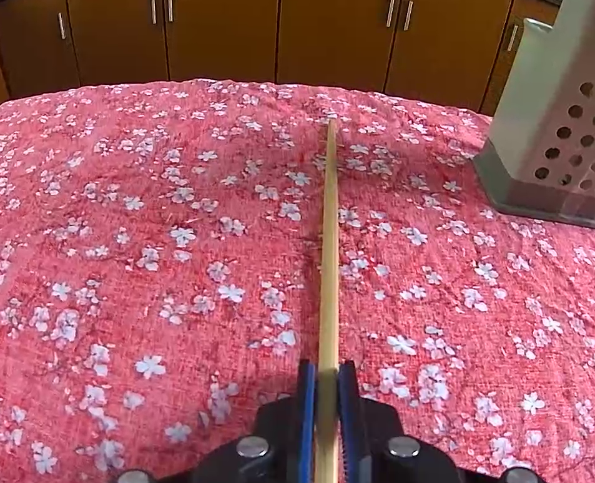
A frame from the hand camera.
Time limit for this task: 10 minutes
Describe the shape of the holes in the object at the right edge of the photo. Small and round
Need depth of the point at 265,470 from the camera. 7.0 centimeters
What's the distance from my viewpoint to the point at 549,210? 19.7 centimeters
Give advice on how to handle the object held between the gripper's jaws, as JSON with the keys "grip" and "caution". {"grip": "hold it firmly but gently across its narrow width", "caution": "avoid bending it or pressing on its far end, as it is thin and could snap"}
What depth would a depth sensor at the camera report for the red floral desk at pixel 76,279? 15.0 centimeters
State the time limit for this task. The time limit for this task is 10 minutes.
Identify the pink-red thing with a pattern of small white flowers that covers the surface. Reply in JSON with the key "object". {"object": "tablecloth"}
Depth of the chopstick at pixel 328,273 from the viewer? 15.3 centimeters
